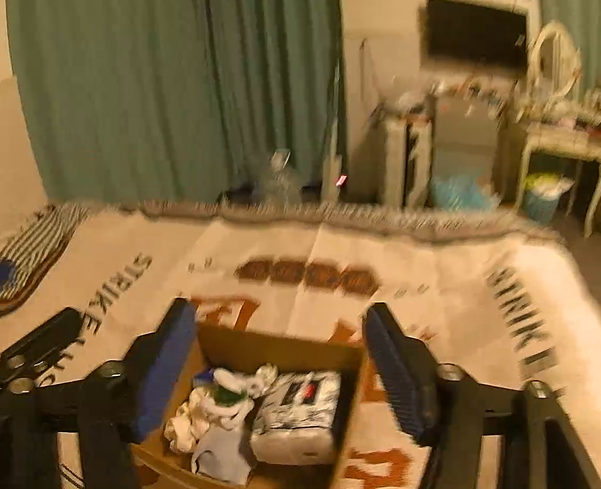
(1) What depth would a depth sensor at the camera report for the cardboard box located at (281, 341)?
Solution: 1.2 ft.
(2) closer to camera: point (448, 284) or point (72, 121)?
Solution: Point (448, 284).
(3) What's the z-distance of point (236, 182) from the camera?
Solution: 8.0 ft.
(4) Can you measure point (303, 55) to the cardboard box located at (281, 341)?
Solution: 6.8 ft.
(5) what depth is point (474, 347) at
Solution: 1.3 ft.
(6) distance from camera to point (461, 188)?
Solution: 4.9 ft.
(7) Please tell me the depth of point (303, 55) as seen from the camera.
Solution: 6.3 ft.
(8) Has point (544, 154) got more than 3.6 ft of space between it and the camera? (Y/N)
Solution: Y.
